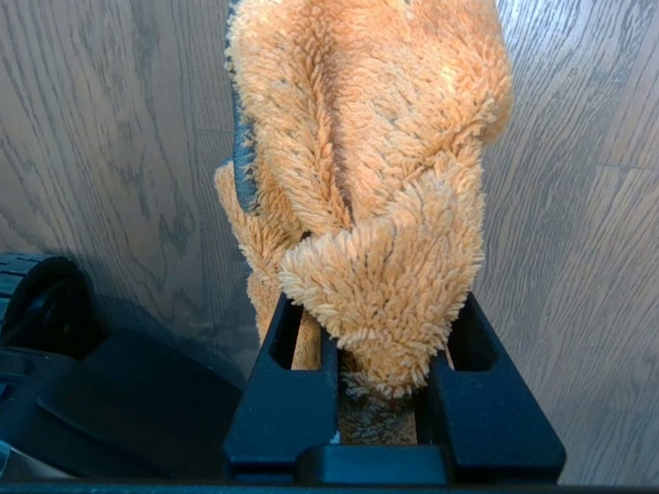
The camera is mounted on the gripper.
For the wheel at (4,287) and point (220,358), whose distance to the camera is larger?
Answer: Point (220,358).
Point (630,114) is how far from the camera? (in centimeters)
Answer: Around 34.4 centimeters.
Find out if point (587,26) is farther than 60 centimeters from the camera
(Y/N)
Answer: N.
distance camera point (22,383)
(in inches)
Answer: Around 12.4 inches.
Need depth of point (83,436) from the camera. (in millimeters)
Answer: Around 313 millimeters.
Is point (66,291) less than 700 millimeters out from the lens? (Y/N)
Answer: Y.
